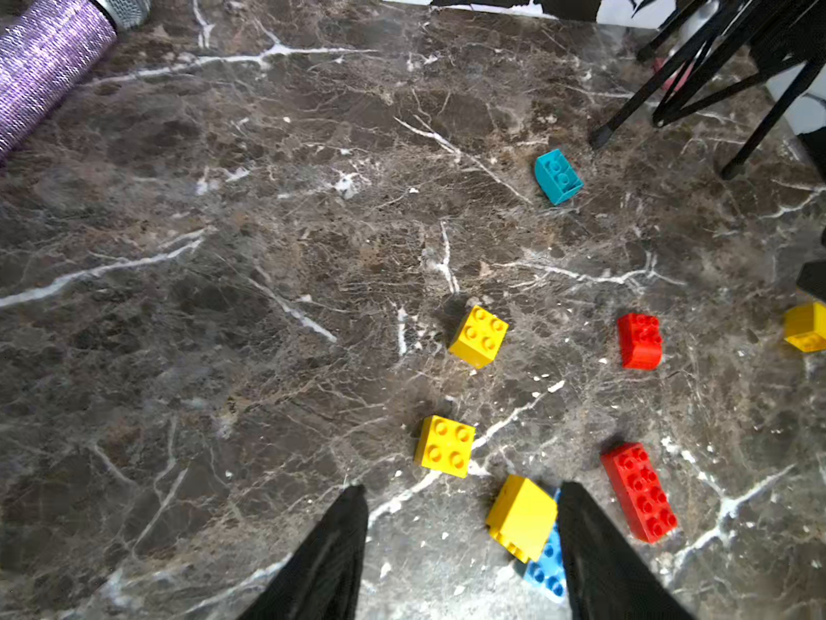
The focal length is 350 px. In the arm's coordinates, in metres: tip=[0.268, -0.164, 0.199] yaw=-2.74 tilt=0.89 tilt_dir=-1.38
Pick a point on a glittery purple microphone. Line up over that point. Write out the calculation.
Glittery purple microphone: at (51, 72)
Where the gripper would land: (396, 470)
Offset right in the image ≈ -0.282 m
Offset up in the image ≈ 0.264 m
Image right, in the arm's axes = (cos(yaw), sin(yaw)) = (cos(-2.74), sin(-2.74)) = (-0.920, -0.391)
Image up, in the arm's axes = (-sin(yaw), cos(yaw)) = (0.391, -0.920)
Move = offset right × image right + offset up × image up = -0.282 × (-0.920, -0.391) + 0.264 × (0.391, -0.920) = (0.363, -0.133) m
New position = tip + move = (0.268, -0.164) + (0.363, -0.133) = (0.631, -0.297) m
Length of the move = √(0.363² + (-0.133)²) = 0.387 m
Lined up before the move (within 0.02 m)? 0.387 ≥ 0.02, so no
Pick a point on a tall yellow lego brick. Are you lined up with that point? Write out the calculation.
Tall yellow lego brick: at (523, 513)
Where the gripper would land: (396, 470)
Offset right in the image ≈ 0.087 m
Offset up in the image ≈ -0.026 m
Image right, in the arm's axes = (cos(yaw), sin(yaw)) = (cos(-2.74), sin(-2.74)) = (-0.920, -0.391)
Image up, in the arm's axes = (-sin(yaw), cos(yaw)) = (0.391, -0.920)
Move = offset right × image right + offset up × image up = 0.087 × (-0.920, -0.391) + (-0.026) × (0.391, -0.920) = (-0.090, -0.010) m
New position = tip + move = (0.268, -0.164) + (-0.090, -0.010) = (0.178, -0.174) m
Length of the move = √((-0.090)² + (-0.010)²) = 0.091 m
Lined up (within 0.02 m)? 0.091 ≥ 0.02, so no
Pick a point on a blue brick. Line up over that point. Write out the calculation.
Blue brick: at (557, 177)
Where the gripper would land: (396, 470)
Offset right in the image ≈ 0.152 m
Offset up in the image ≈ 0.267 m
Image right, in the arm's axes = (cos(yaw), sin(yaw)) = (cos(-2.74), sin(-2.74)) = (-0.920, -0.391)
Image up, in the arm's axes = (-sin(yaw), cos(yaw)) = (0.391, -0.920)
Move = offset right × image right + offset up × image up = 0.152 × (-0.920, -0.391) + 0.267 × (0.391, -0.920) = (-0.035, -0.305) m
New position = tip + move = (0.268, -0.164) + (-0.035, -0.305) = (0.233, -0.469) m
Length of the move = √((-0.035)² + (-0.305)²) = 0.307 m
Lined up before the move (within 0.02 m)? 0.307 ≥ 0.02, so no
